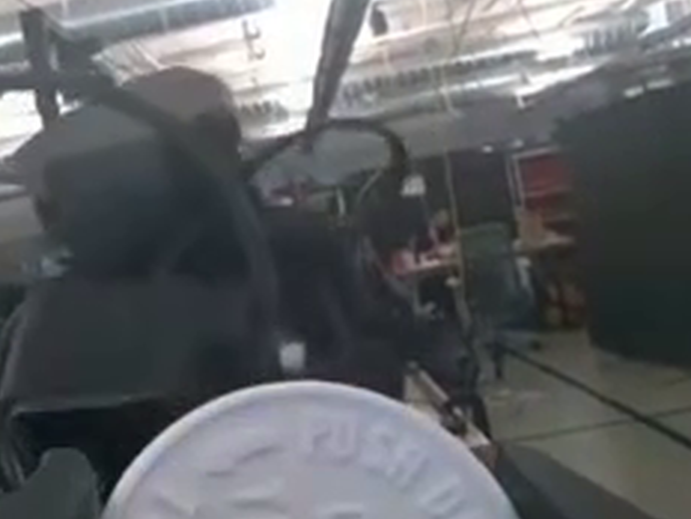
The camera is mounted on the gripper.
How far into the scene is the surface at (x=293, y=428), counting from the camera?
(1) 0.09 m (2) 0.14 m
1
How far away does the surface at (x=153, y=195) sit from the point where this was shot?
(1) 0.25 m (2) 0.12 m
1
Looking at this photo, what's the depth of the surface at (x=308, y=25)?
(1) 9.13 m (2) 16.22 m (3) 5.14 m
3
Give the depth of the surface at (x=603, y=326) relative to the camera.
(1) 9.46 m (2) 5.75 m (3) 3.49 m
2
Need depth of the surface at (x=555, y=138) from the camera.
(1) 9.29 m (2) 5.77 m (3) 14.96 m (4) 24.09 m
2
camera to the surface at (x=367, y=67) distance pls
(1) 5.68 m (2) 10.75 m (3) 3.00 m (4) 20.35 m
1
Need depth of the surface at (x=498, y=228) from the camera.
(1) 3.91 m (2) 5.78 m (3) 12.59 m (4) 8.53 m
2
